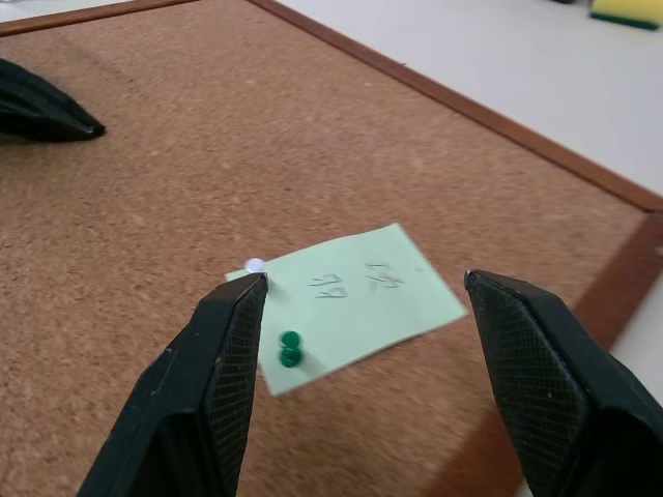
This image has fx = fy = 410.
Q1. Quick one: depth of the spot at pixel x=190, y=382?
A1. 2.5 inches

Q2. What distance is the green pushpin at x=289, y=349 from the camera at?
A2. 5.0 inches

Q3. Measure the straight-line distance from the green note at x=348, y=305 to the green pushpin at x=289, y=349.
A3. 1.2 inches

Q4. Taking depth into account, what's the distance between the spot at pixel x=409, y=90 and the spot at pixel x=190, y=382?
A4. 9.7 inches

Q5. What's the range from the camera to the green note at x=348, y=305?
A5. 5.8 inches

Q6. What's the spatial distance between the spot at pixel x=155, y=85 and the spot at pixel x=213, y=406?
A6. 9.2 inches

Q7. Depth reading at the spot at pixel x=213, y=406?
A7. 2.5 inches

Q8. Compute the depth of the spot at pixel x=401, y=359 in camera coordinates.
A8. 5.4 inches

